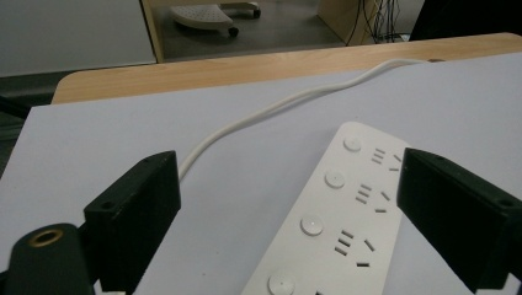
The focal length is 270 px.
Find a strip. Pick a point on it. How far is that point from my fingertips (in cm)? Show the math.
Where the fingertips would meet: pixel (284, 165), depth ≈ 11.4 cm
Strip: pixel (336, 215), depth ≈ 17.8 cm
Ahead = object depth - fingertip depth = 17.8 - 11.4 = 6.4 cm
Right of the fingertips ≈ 4.1 cm
Down from the fingertips ≈ 3.8 cm
Distance = sqrt(ahead^2 + right^2 + down^2) = sqrt(6.4^2 + 4.1^2 + 3.8^2) = 8.5 cm
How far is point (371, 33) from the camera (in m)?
1.550
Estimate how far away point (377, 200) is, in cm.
18.7
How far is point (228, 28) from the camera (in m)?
1.702
